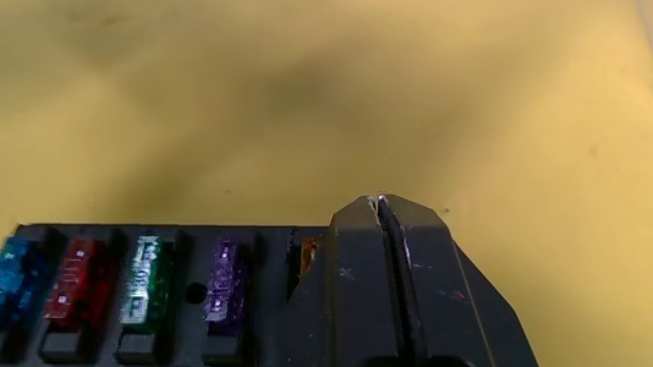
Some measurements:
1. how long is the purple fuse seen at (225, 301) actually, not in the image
2.0 centimeters
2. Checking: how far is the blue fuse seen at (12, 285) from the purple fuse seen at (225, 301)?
4.7 centimeters
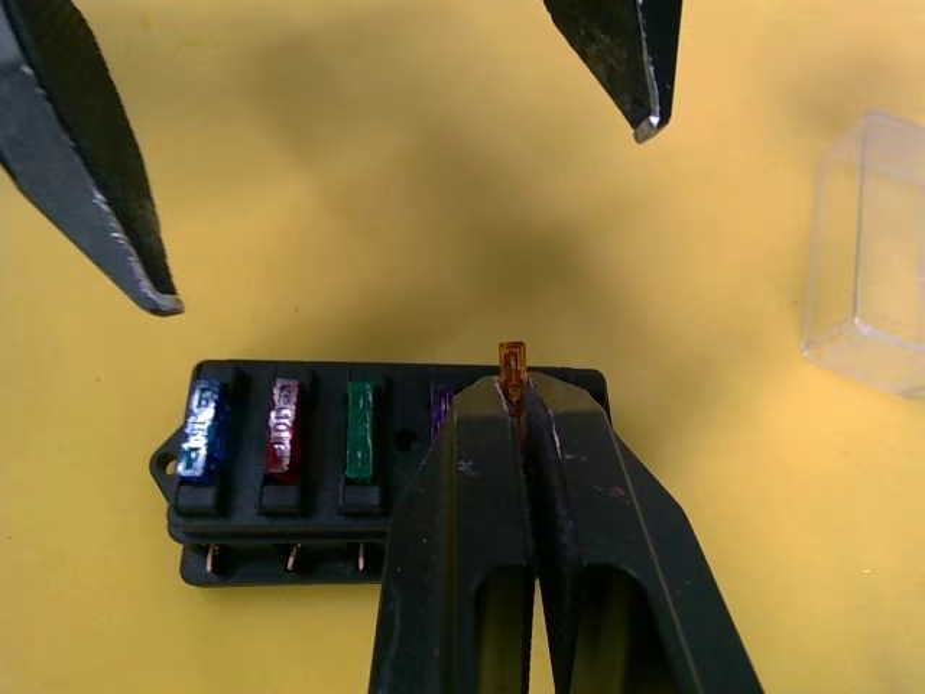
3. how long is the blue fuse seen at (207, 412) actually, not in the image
2.1 centimeters
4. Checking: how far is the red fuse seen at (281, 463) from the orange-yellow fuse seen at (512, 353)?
5.0 centimeters
